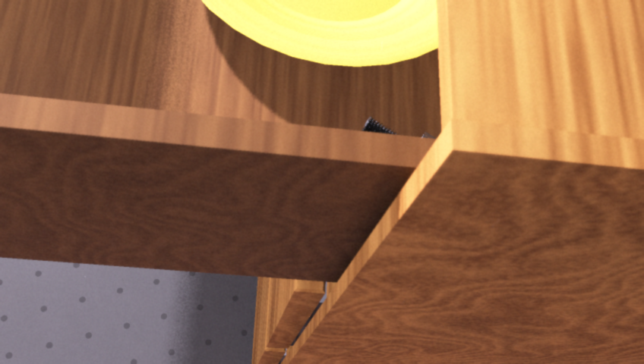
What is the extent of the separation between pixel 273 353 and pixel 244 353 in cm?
12.8

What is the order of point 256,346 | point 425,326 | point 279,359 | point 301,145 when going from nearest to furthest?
point 301,145 → point 425,326 → point 279,359 → point 256,346

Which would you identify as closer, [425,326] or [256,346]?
[425,326]

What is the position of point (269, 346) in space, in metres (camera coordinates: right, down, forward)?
(-0.028, 0.088, 0.368)

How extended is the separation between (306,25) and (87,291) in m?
0.32

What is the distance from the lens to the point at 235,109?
271 mm

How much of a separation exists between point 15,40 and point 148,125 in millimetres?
148

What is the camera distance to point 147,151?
155mm

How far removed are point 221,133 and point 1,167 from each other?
0.06m

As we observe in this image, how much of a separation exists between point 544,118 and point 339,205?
67 millimetres

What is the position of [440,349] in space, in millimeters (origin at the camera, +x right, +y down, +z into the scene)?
(53, 76, 308)

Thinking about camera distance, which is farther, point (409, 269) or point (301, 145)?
point (409, 269)

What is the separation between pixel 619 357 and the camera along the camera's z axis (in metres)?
0.31

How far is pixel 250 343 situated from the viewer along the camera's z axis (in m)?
0.51

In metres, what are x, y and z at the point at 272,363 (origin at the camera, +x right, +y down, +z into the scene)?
(-0.031, 0.113, 0.425)

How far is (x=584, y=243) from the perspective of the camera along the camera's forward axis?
0.17 metres

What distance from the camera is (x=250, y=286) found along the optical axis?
53.2cm

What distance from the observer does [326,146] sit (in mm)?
157

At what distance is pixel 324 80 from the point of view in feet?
0.93

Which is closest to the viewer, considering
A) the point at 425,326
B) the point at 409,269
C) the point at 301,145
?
the point at 301,145

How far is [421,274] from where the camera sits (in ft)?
0.65

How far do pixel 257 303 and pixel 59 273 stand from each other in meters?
0.15
